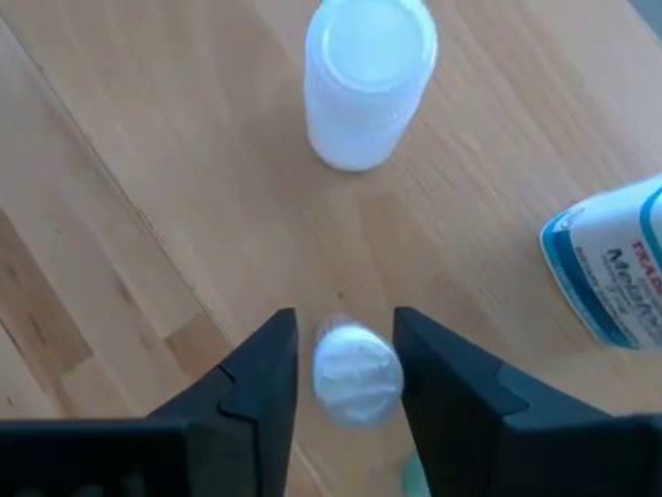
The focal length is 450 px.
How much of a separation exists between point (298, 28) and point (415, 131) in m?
0.059

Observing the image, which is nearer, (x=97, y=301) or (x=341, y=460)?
(x=341, y=460)

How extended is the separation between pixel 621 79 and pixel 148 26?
7.05 inches

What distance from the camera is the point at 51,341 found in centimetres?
29.7

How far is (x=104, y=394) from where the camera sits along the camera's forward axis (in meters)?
0.296

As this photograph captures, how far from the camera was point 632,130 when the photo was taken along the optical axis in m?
0.169

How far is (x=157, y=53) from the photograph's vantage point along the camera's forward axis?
16.5cm

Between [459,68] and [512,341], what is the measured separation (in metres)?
0.102

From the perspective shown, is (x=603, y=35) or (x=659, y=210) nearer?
(x=659, y=210)

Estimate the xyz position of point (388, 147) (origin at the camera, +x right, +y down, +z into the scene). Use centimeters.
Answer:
(1.9, -3.3, 14.7)

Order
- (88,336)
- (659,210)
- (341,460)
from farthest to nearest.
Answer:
(88,336), (341,460), (659,210)

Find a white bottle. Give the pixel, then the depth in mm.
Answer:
(368, 80), 106 mm

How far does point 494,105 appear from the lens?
168mm

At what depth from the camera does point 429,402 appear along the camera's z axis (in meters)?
0.083

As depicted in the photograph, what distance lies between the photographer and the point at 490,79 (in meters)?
0.169

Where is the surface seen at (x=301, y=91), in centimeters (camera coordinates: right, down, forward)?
(-1.1, -5.8, 16.5)

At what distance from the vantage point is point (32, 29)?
0.164 m

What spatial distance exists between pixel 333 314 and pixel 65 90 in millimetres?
131

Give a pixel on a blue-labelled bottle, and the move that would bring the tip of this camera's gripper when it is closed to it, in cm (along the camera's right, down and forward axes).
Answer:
[658, 262], offset (7.4, -1.5, 0.1)

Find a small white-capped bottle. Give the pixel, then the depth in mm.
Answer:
(357, 376), 86 mm
